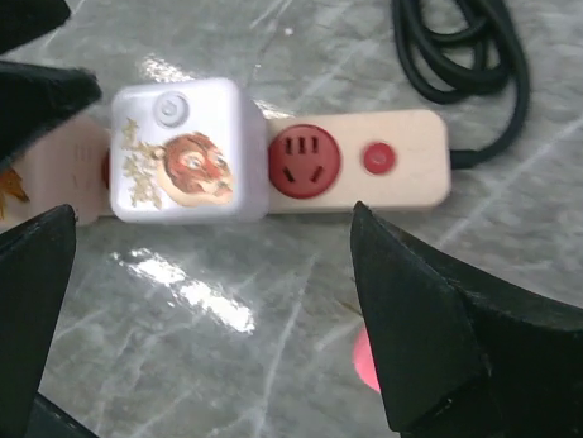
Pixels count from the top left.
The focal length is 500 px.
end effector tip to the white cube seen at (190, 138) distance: 53 mm
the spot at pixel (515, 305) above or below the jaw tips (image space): below
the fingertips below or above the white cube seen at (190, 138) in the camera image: below
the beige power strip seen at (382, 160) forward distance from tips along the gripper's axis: 67 mm
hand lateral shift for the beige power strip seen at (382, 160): 77 mm to the right
